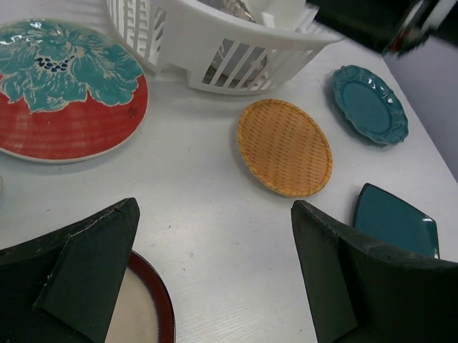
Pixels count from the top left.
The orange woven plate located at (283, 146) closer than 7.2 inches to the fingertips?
nope

